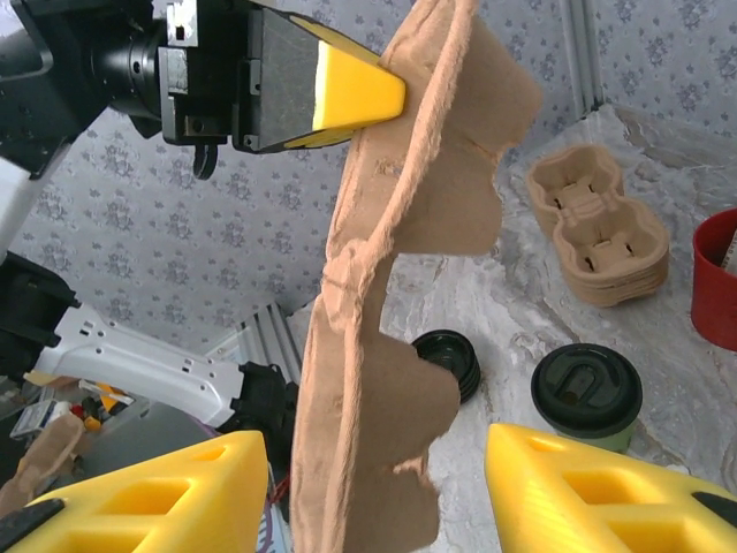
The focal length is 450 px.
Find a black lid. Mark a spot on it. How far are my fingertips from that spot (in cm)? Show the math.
Where the fingertips would meet: pixel (375, 447), depth: about 9.3 cm
Black lid: pixel (587, 388), depth: about 38.0 cm
Forward = object depth - fingertip depth = 38.0 - 9.3 = 28.7 cm
Right of the fingertips: about 18.4 cm
Down from the fingertips: about 6.0 cm
Distance = sqrt(forward^2 + right^2 + down^2) = sqrt(28.7^2 + 18.4^2 + 6.0^2) = 34.6 cm
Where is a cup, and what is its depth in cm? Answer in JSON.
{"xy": [715, 287], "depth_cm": 41.8}
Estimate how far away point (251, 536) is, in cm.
8.5
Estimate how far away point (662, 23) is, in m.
0.66
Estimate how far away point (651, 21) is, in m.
0.67
